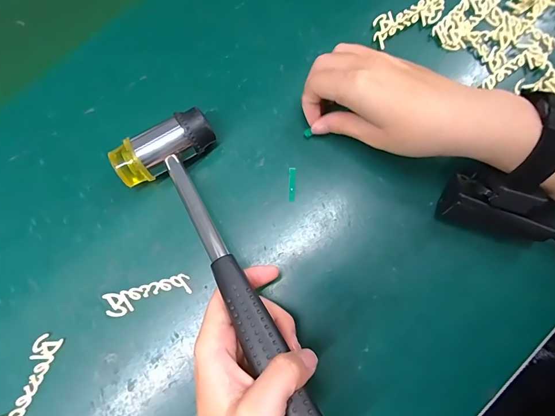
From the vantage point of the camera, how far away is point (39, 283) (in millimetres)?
272

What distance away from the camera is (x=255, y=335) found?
202 millimetres

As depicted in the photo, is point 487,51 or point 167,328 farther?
point 487,51

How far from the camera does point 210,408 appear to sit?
18.8 centimetres

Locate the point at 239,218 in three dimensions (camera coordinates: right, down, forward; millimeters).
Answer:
(-30, 9, 279)

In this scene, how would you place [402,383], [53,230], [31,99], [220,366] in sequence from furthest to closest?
[31,99] → [53,230] → [402,383] → [220,366]

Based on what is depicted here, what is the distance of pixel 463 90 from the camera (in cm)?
22.6

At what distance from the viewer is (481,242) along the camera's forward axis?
26.5cm

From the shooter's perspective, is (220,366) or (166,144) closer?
(220,366)

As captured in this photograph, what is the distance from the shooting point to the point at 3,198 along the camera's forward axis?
286 mm

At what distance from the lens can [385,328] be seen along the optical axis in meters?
0.26

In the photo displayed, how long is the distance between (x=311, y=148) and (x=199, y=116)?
9.2 cm

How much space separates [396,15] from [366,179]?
0.15 m

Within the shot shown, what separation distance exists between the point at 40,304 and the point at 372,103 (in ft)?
0.94

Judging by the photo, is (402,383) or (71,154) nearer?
(402,383)

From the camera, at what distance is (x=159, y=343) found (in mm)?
259

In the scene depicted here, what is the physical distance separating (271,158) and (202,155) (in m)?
0.06

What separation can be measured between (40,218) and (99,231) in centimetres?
5.0

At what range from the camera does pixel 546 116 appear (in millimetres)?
211

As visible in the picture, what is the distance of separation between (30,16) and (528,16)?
462mm

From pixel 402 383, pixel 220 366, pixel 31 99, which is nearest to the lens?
pixel 220 366

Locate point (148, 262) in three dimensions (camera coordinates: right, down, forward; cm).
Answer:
(-10.1, 4.3, 27.1)

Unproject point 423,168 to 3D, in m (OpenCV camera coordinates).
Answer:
(0.114, -0.031, 0.271)
